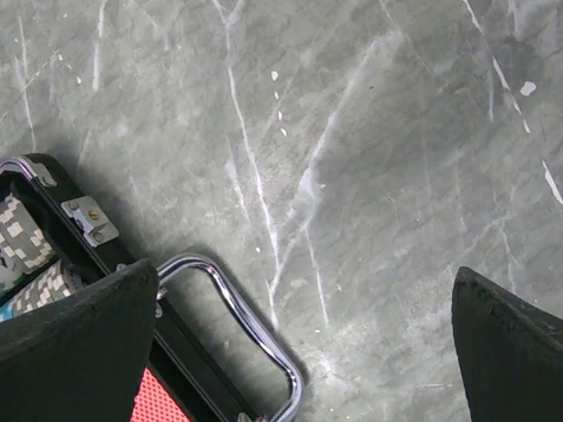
distant one of the spot at pixel (525, 126), the spot at pixel (352, 338) = the spot at pixel (352, 338)
the case at pixel (192, 371) camera depth = 11 in
camera range to the spot at pixel (141, 80) = 11 in
the spot at pixel (90, 231) z-depth = 11 in
depth reading for the spot at pixel (5, 60) = 12 in
the spot at pixel (233, 237) camera range = 11 in
